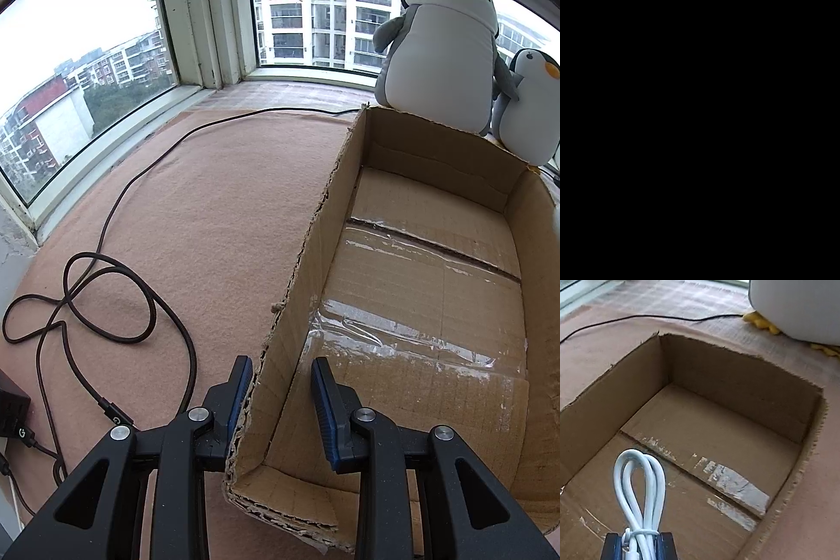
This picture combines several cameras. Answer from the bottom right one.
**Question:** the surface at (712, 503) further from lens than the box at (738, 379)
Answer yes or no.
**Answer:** No.

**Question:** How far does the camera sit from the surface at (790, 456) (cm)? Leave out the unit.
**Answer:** 23.6

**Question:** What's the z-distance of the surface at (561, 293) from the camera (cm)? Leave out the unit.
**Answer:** 48.7

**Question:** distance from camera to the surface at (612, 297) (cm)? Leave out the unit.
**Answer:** 49.4

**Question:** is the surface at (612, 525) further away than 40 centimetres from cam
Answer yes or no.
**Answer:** No.

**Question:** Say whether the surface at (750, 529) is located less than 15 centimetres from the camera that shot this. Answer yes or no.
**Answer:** No.

